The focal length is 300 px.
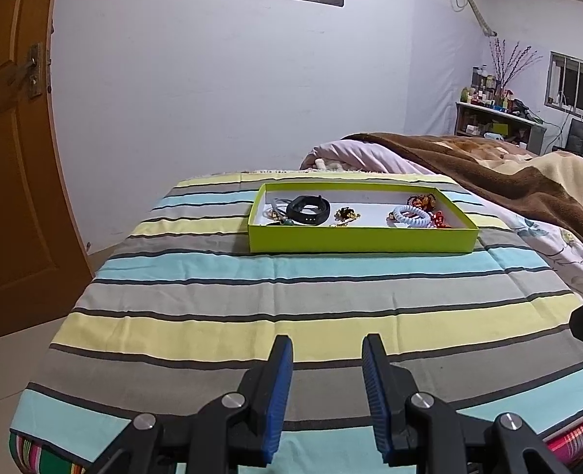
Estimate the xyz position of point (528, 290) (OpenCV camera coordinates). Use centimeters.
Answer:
(26.8, 5.5, 25.9)

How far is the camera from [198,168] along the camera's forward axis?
1379 millimetres

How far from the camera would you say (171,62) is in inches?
42.85

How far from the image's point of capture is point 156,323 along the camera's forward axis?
0.24 metres

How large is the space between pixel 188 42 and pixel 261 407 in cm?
144.2

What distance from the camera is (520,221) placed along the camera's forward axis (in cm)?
50.3

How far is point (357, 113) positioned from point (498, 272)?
1.61m

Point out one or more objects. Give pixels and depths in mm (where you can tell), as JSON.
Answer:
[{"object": "brown blanket", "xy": [573, 203], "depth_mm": 556}, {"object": "striped cloth", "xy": [310, 320], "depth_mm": 246}, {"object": "black wristband", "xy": [310, 211]}, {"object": "shallow lime-green box", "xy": [361, 240], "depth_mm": 328}, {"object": "pale blue coiled bracelet", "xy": [410, 216]}]

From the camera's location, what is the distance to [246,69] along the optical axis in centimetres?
126.8

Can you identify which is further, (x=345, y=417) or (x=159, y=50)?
(x=159, y=50)

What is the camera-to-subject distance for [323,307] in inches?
10.22

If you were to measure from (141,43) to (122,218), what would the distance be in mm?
811

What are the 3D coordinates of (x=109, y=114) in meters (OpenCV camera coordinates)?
(-0.799, -0.545, 1.052)

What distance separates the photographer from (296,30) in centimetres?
127.2

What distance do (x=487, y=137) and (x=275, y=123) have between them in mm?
1708

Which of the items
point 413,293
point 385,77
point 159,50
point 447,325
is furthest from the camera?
point 385,77

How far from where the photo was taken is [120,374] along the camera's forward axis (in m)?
0.19
